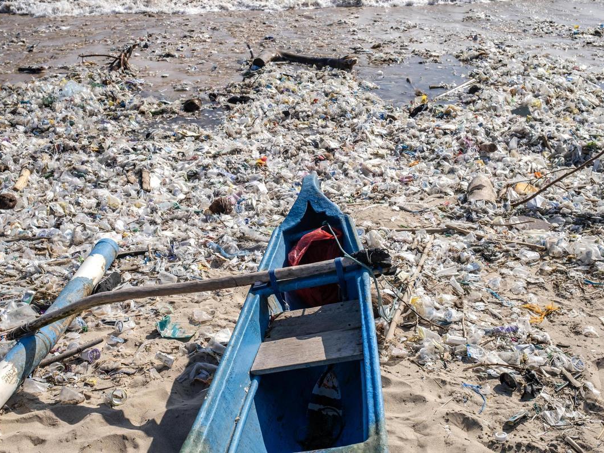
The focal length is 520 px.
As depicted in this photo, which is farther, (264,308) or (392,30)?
(392,30)

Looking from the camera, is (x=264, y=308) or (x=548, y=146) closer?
(x=264, y=308)

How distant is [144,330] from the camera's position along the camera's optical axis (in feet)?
14.4

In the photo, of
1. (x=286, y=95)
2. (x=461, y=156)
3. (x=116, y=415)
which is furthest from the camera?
(x=286, y=95)

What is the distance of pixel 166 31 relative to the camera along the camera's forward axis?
49.0ft

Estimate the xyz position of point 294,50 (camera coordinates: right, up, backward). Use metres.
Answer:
(-0.19, 4.43, -12.98)

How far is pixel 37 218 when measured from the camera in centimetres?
599

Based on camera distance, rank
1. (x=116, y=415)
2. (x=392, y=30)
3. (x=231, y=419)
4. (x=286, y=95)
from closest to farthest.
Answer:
1. (x=231, y=419)
2. (x=116, y=415)
3. (x=286, y=95)
4. (x=392, y=30)

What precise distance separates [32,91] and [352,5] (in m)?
13.2

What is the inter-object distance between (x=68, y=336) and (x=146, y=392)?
3.43 feet

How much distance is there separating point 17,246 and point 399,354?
4.24m

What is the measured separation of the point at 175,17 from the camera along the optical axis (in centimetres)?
1695

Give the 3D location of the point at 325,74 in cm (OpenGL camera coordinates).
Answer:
(48, 316, -1072)

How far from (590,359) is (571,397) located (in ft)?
1.53

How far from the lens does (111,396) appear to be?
3.65 meters

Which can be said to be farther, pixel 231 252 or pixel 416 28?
pixel 416 28

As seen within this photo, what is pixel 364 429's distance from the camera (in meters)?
2.62

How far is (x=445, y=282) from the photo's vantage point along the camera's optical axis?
189 inches

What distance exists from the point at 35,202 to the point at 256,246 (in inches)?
118

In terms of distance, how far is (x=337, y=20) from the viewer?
16.6m

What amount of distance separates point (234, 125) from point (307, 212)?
13.0ft

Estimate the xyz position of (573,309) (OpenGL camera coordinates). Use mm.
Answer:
(2304, -703, -4398)

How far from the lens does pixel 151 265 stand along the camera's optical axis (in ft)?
17.3
